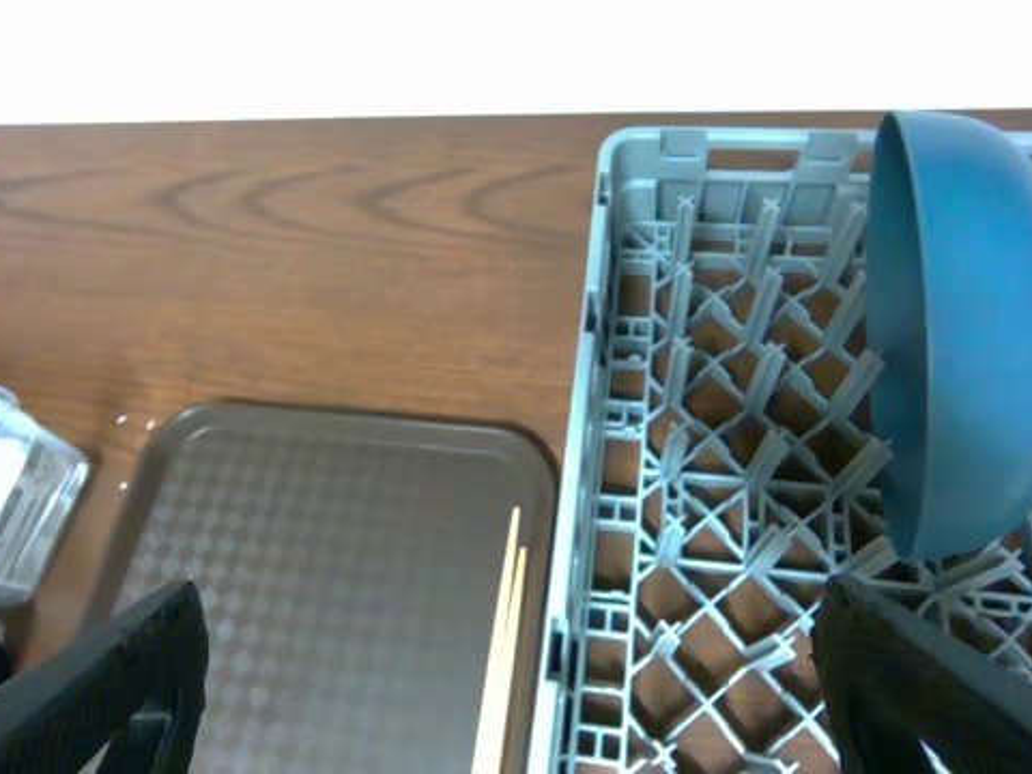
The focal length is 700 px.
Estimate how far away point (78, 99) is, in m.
0.680
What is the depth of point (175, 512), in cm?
48.9
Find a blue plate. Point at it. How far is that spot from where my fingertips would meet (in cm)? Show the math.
Where the fingertips would meet: at (514, 639), depth ≈ 9.5 cm
Blue plate: at (968, 310), depth ≈ 22.6 cm
Forward = object depth − fingertip depth = 22.6 − 9.5 = 13.1 cm
Right of the fingertips ≈ 14.8 cm
Down from the fingertips ≈ -5.9 cm
Distance = √(forward² + right² + down²) = √(13.1² + 14.8² + (-5.9)²) = 20.6 cm
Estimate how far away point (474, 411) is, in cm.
50.0
